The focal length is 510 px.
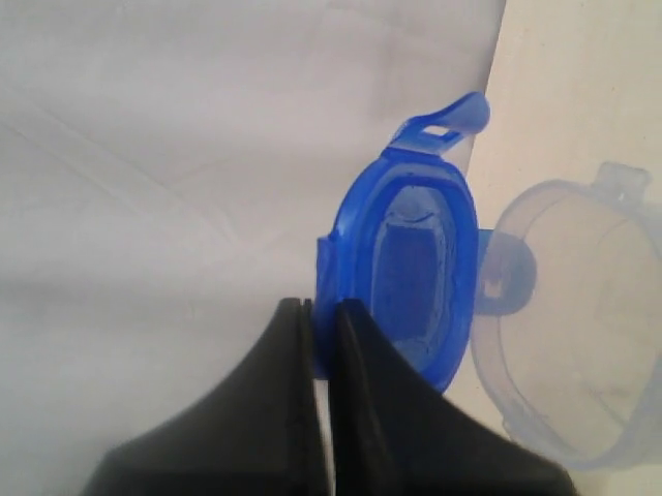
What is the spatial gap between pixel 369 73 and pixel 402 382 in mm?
440

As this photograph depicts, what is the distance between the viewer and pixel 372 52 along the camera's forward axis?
1.587 feet

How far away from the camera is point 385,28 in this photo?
48.2 centimetres

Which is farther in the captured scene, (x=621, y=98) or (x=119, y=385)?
(x=119, y=385)

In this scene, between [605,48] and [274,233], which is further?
[274,233]

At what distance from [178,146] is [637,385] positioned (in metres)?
0.394

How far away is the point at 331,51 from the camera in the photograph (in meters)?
0.475

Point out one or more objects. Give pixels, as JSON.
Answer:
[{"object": "blue lid", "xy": [409, 280]}, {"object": "clear container", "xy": [579, 331]}]

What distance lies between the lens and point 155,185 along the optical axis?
1.515 feet

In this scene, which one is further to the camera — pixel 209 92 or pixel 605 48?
pixel 209 92

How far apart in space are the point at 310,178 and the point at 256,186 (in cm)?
5.4

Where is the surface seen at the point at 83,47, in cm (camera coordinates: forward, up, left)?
(43.1, 14.9, 20.6)

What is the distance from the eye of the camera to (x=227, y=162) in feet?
1.550

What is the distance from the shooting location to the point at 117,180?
0.454 metres

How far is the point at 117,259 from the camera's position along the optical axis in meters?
0.466

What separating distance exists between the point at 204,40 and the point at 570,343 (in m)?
0.385

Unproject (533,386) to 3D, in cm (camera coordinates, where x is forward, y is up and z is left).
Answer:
(40.4, -12.8, -16.1)

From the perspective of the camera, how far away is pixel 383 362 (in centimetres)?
9.0
